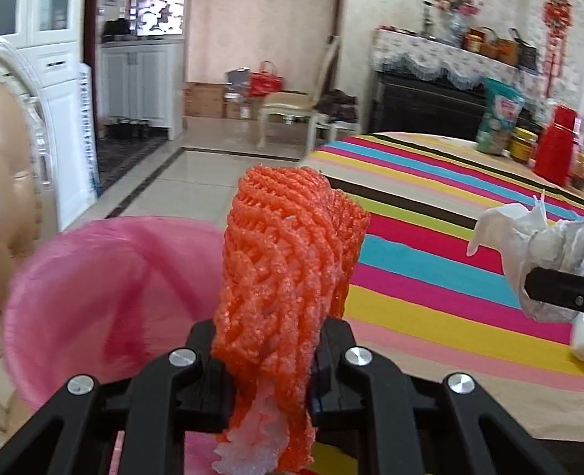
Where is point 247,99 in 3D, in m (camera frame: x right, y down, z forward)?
(-0.518, -1.619, 3.719)

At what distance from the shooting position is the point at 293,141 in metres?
3.219

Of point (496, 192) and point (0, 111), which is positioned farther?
point (496, 192)

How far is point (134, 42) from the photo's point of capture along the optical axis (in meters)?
2.497

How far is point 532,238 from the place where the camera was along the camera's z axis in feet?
0.487

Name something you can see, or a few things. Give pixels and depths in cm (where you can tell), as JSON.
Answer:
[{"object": "striped tablecloth", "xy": [437, 268], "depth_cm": 37.2}, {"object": "pink-lined trash bin", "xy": [98, 289], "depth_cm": 30.4}, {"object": "orange foam fruit net", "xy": [286, 289]}]

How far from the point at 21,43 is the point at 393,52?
2.359 metres

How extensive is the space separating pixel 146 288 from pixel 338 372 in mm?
319

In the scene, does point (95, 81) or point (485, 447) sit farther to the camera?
point (95, 81)

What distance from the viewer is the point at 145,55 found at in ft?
8.392

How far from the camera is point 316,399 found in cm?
7.3

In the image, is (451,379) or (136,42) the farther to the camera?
(136,42)

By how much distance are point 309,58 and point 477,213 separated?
12.417 feet

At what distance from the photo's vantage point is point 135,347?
378 millimetres

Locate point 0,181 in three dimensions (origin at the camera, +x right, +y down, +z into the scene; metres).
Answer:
(-0.453, -0.078, 0.373)

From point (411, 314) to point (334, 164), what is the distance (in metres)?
0.389

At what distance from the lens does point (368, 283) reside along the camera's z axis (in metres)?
0.336

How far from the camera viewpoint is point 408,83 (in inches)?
87.03
